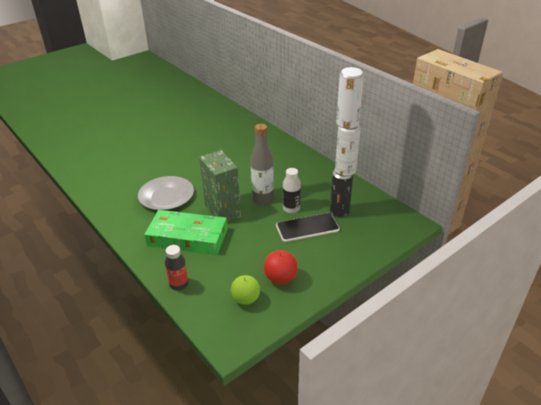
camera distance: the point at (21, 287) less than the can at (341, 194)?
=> no
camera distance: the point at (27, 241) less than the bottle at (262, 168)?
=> no
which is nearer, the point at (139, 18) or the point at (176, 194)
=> the point at (176, 194)
